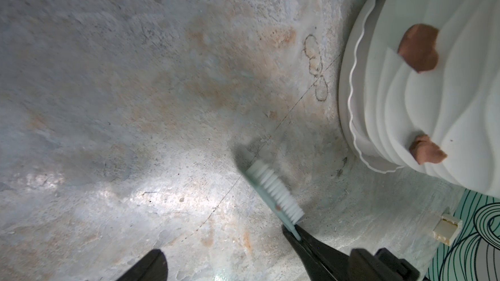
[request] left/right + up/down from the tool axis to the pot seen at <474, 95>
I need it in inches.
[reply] 5.0 inches right, 2.5 inches up
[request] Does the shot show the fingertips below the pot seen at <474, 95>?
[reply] yep
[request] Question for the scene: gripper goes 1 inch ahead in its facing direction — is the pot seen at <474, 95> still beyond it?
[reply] yep
